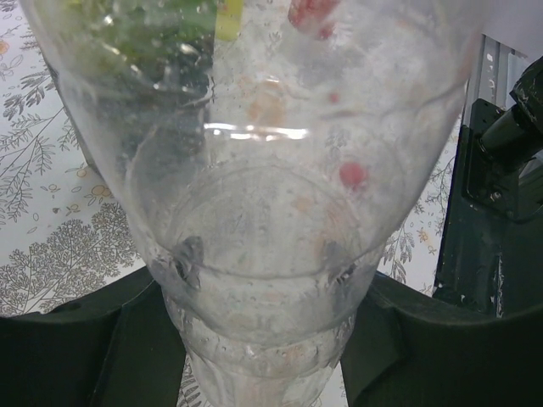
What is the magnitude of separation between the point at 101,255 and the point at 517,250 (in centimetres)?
43.5

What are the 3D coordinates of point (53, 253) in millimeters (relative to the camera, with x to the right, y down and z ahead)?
(-170, 37, 265)

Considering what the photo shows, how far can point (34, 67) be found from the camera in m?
0.349

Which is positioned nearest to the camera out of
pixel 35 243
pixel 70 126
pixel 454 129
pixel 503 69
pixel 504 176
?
pixel 35 243

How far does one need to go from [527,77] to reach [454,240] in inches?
7.56

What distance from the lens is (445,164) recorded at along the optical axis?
0.416m

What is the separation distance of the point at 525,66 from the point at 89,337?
0.776 m

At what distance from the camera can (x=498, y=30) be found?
0.582 metres

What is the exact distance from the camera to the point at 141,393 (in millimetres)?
83

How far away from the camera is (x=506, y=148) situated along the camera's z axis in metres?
0.414

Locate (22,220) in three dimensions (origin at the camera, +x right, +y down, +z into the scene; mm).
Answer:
(-200, 11, 272)

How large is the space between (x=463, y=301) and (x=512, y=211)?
15.2 cm

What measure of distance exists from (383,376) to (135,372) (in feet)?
0.194

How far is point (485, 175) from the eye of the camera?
1.366 feet

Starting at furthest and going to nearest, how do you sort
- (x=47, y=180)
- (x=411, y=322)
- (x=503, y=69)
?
(x=503, y=69)
(x=47, y=180)
(x=411, y=322)

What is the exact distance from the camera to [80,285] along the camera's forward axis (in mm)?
258

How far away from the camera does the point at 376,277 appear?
0.099 meters

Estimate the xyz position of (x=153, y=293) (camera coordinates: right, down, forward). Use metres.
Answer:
(-0.031, 0.024, 0.092)

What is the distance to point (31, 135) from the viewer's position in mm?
311

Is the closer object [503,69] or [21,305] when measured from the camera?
[21,305]

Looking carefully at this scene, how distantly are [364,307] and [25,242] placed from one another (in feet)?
0.921

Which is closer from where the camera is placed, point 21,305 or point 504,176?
point 21,305

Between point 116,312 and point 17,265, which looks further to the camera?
point 17,265
